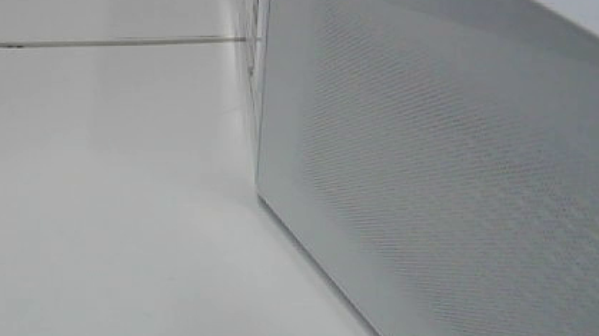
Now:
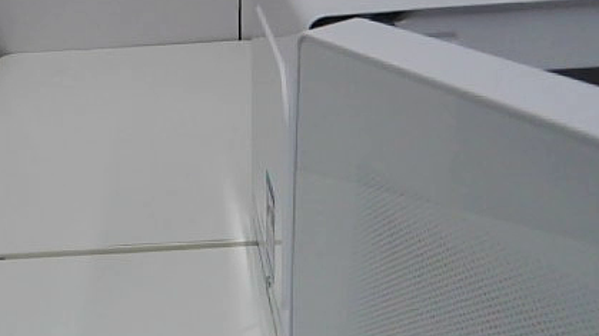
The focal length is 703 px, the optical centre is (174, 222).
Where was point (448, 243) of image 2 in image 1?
[372, 28]
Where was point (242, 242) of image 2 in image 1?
[231, 38]
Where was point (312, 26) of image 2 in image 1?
out of view
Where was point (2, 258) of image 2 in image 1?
[20, 46]
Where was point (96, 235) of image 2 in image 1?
[103, 28]
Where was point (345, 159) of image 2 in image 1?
out of view
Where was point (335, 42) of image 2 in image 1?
out of view
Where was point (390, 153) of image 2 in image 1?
out of view
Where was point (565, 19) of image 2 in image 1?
out of view
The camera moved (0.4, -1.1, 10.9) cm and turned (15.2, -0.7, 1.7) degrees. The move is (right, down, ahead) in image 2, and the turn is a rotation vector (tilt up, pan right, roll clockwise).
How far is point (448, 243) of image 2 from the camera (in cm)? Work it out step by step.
Same point in image 1: (372, 28)
Lens distortion: small
With the camera's turn undone = (372, 28) rotated by (-15.2, 0.7, -1.7) degrees = (371, 213)
Disparity in x = 371 − 448 = -77 px
Pixels from centre = 371 − 174 = 197 px
Depth = (focal length × move right − pixels from centre × move ahead) / disparity = (703 × 0.4 − 197 × 10.9) / (-77) = (281.2 − 2147.3) / (-77) = -1866.1 / (-77) = 24.2 cm
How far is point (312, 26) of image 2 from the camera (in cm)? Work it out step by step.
Same point in image 1: out of view, so can't triangulate
Depth ≈ 30.3 cm
